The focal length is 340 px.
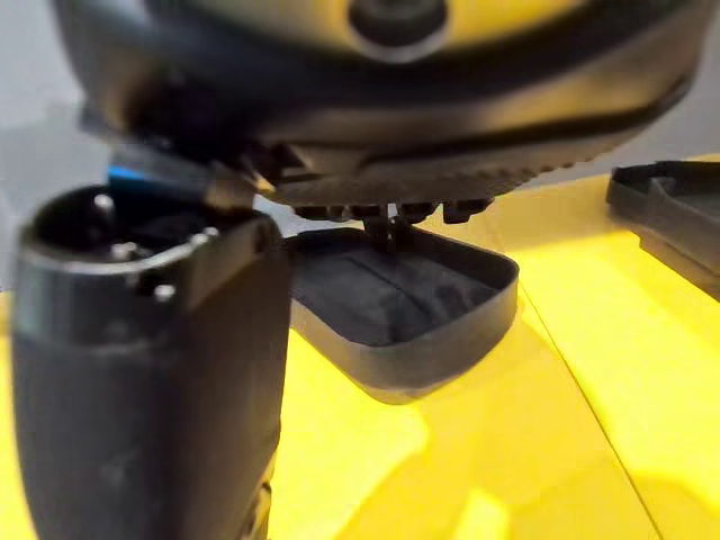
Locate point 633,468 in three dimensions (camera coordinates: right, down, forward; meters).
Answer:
(0.107, 0.076, 0.136)

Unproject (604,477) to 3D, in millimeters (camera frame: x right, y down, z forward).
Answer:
(95, 78, 136)

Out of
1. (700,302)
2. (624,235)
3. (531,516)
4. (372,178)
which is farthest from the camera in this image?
(624,235)

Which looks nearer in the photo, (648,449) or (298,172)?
(298,172)

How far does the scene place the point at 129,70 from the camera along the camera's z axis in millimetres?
46

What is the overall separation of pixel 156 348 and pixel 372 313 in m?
0.24

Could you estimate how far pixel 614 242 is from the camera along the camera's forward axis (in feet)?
0.96

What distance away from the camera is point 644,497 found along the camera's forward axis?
126 mm

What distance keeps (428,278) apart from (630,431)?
0.583 ft

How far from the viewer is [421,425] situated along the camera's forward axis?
6.85 inches

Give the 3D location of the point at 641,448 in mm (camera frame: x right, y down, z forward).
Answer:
(115, 70, 142)

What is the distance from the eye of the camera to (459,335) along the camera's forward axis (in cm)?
19.2

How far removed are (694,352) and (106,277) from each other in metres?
0.25

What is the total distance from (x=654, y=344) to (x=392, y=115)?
8.60 inches

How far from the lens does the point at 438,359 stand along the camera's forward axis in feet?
0.63

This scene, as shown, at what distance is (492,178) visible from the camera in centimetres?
7.1

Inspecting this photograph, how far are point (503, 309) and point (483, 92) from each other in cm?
18.1

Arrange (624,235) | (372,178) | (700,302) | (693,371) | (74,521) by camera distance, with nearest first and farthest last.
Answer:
(74,521) < (372,178) < (693,371) < (700,302) < (624,235)

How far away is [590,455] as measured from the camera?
14.5 cm

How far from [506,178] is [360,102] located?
0.04m

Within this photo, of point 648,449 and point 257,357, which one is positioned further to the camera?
point 648,449

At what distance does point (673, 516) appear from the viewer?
11.9cm

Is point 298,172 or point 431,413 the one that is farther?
point 431,413
